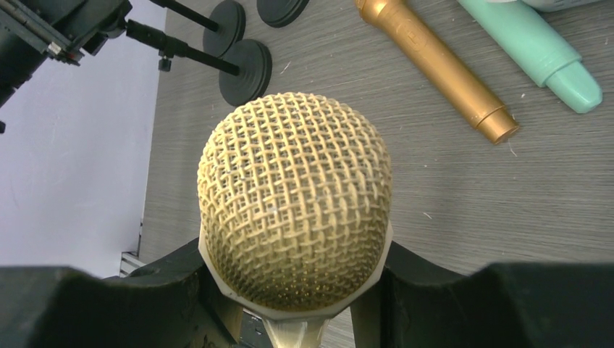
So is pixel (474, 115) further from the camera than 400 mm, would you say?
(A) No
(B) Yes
(A) No
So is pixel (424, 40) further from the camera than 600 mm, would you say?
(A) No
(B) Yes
(A) No
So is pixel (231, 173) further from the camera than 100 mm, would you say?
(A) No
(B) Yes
(A) No
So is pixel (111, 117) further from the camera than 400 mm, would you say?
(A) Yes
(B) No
(A) Yes
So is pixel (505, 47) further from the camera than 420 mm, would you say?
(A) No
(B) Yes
(A) No
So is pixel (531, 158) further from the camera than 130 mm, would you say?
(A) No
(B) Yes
(B) Yes
